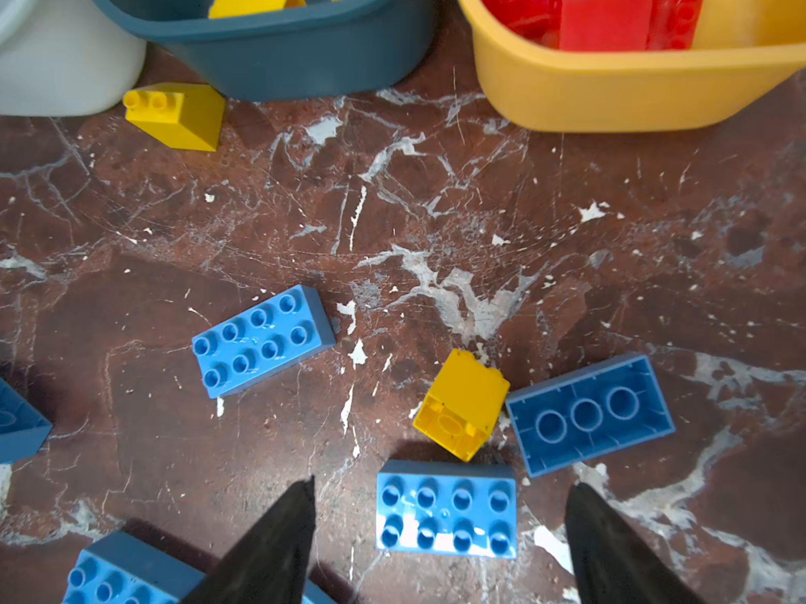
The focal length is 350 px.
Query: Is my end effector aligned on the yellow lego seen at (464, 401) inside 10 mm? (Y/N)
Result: N
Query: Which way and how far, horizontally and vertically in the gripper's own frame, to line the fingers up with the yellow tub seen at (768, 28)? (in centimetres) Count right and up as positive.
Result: 16.6, 12.0
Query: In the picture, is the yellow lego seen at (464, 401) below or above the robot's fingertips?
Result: above
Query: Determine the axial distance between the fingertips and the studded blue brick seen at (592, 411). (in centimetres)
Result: 5.7
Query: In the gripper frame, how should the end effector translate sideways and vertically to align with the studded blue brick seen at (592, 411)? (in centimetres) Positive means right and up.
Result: 7.2, -2.5
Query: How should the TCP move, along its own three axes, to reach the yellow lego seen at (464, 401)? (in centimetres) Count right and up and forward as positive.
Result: 1.5, -2.1, 5.8
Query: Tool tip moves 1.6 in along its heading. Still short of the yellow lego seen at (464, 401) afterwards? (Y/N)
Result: Y
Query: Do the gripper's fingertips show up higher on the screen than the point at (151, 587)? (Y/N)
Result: Y
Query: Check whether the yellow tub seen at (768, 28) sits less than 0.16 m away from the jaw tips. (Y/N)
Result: N
